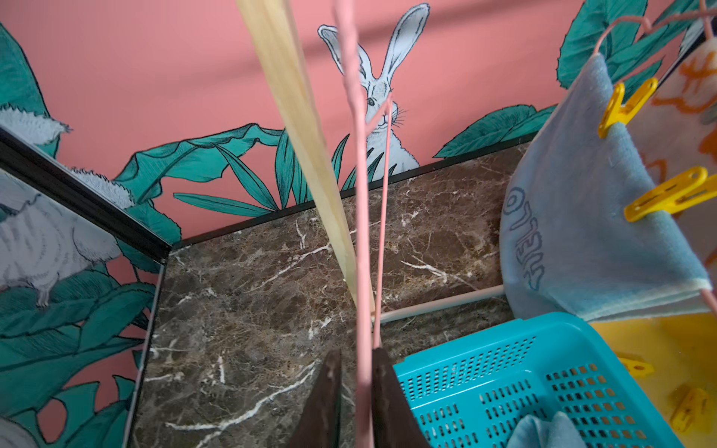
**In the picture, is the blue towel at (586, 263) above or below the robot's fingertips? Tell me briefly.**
In the picture, the blue towel at (586, 263) is above the robot's fingertips.

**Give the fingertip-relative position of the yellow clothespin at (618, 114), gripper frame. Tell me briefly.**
246mm right, 63mm up and 184mm forward, gripper frame.

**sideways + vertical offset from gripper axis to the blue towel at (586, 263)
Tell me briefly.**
You'd move 232mm right and 62mm down.

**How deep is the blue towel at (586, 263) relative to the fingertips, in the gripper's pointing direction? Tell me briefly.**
I'd say 139mm.

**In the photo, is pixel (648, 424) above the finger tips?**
No.

